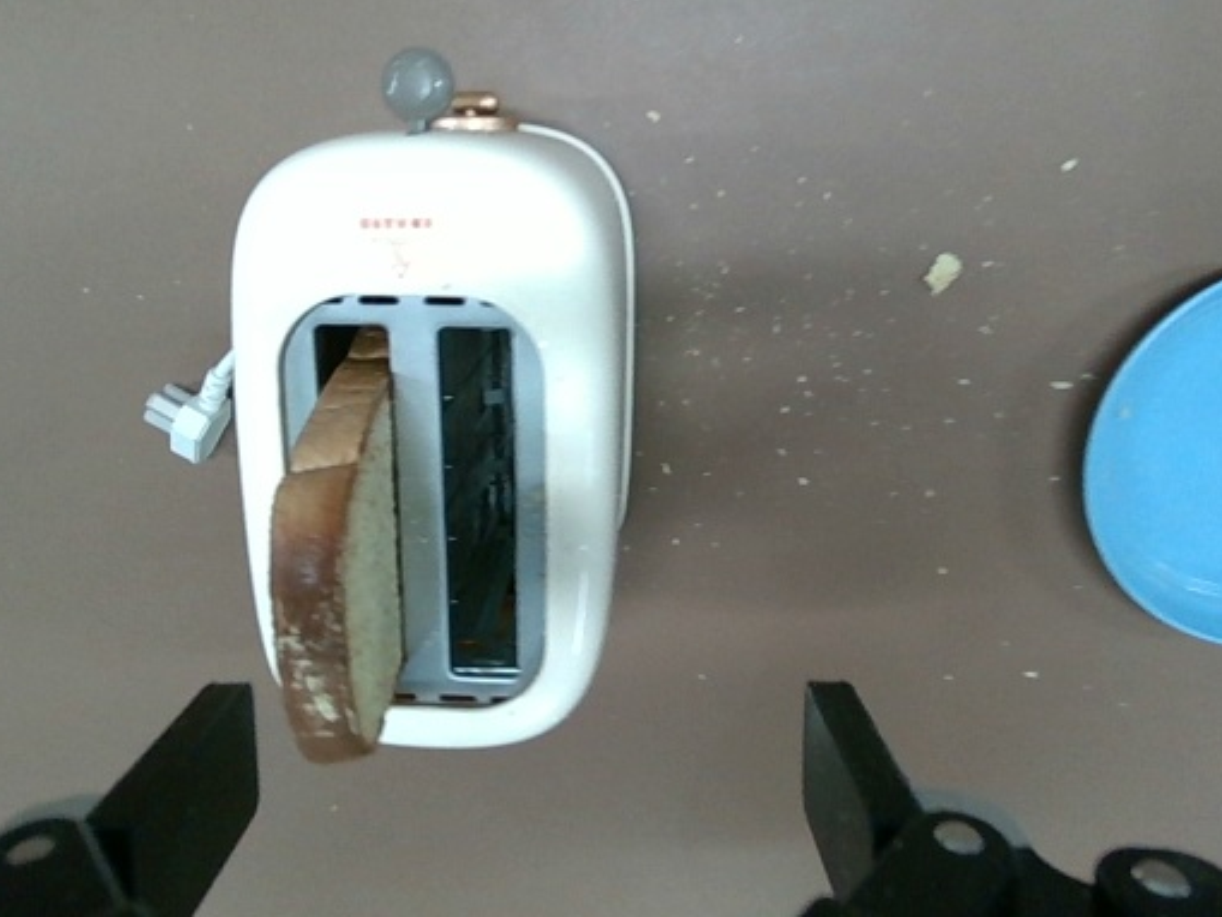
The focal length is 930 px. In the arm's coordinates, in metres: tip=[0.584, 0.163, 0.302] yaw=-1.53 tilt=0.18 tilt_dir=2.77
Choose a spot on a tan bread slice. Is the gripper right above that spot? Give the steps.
Tan bread slice: pixel (334, 586)
Spot straight below the gripper: (593, 424)
Error right in the image ≈ -0.063 m
Error up in the image ≈ -0.019 m
Image right, in the arm's axes = (cos(yaw), sin(yaw)) = (cos(-1.53), sin(-1.53)) = (0.041, -0.999)
Image up, in the arm's axes = (-sin(yaw), cos(yaw)) = (0.999, 0.041)
Move = error right × image right + error up × image up = -0.063 × (0.041, -0.999) + (-0.019) × (0.999, 0.041) = (-0.022, 0.062) m
Goal = tip + move = (0.584, 0.163) + (-0.022, 0.062) = (0.562, 0.225) m
Length of the move = √((-0.022)² + 0.062²) = 0.066 m
Lined up (within 0.02 m)? 0.066 ≥ 0.02, so no
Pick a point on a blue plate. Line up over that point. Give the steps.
Blue plate: pixel (1220, 435)
Spot straight below the gripper: (593, 424)
Error right in the image ≈ 0.298 m
Error up in the image ≈ -0.058 m
Image right, in the arm's axes = (cos(yaw), sin(yaw)) = (cos(-1.53), sin(-1.53)) = (0.041, -0.999)
Image up, in the arm's axes = (-sin(yaw), cos(yaw)) = (0.999, 0.041)
Move = error right × image right + error up × image up = 0.298 × (0.041, -0.999) + (-0.058) × (0.999, 0.041) = (-0.046, -0.300) m
Goal = tip + move = (0.584, 0.163) + (-0.046, -0.300) = (0.538, -0.137) m
Length of the move = √((-0.046)² + (-0.300)²) = 0.304 m
Already lined up (within 0.02 m)? 0.304 ≥ 0.02, so no
